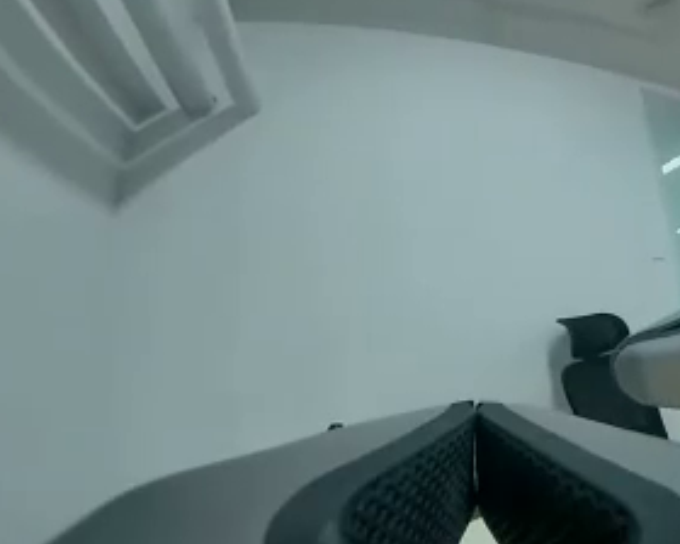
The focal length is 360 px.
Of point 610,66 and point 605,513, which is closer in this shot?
point 605,513

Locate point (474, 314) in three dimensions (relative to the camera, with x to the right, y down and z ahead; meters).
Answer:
(0.495, 0.170, 1.320)

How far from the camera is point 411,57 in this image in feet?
5.12

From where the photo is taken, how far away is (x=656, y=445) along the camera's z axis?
0.06m

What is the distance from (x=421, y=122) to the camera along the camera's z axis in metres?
1.48

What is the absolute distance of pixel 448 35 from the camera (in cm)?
159.1

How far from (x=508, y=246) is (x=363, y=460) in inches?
56.68

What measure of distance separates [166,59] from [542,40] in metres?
1.85

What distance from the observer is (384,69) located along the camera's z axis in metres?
1.55

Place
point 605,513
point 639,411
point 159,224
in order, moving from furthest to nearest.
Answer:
point 159,224, point 639,411, point 605,513

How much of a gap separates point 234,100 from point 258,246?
625 millimetres

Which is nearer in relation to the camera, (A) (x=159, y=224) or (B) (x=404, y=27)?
(A) (x=159, y=224)

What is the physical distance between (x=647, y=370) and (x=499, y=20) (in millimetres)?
2246

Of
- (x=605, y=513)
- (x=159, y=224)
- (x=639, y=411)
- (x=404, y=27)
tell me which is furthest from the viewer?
(x=404, y=27)

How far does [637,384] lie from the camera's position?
109 millimetres

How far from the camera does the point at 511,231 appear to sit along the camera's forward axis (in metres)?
1.37

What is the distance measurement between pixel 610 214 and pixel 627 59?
3.930ft

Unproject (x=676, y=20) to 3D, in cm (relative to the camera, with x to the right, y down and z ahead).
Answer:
(241.5, -197.5, 160.0)

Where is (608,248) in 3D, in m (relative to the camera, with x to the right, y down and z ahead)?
(1.162, -0.083, 1.314)

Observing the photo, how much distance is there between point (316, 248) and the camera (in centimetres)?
140.9

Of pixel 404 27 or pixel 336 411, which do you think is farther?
pixel 404 27

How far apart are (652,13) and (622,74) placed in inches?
41.03

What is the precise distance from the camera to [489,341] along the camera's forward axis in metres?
1.30
